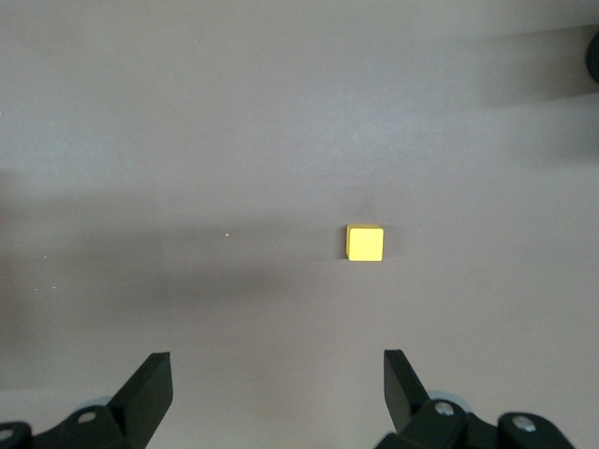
Determine whether the block is located at a distance greater than 70cm from the camera. Answer yes or no. Write "none" for anything that's not in the picture.
no

how about the point at (350, 325), is it farther than 100cm from the camera
Answer yes or no.
no

